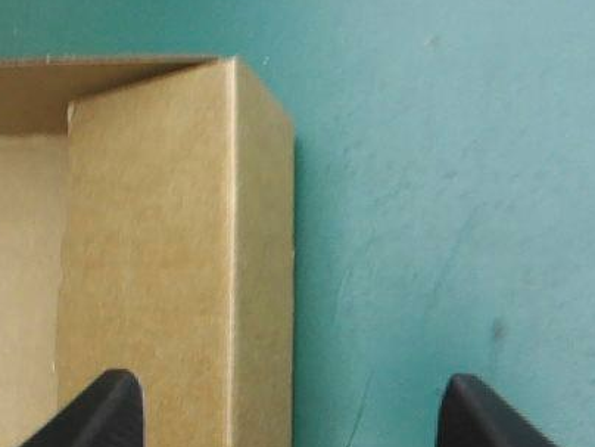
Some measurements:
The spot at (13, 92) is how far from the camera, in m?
0.314 metres
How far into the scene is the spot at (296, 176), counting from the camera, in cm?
36.6 centimetres
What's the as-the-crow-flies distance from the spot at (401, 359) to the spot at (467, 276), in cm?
4.9 centimetres
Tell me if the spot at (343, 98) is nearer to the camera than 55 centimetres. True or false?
True
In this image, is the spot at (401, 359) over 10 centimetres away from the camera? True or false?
True
